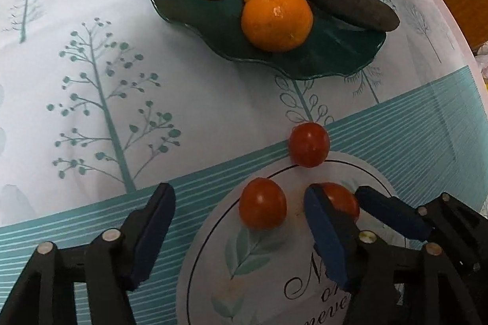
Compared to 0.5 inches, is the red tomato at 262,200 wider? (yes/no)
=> Yes
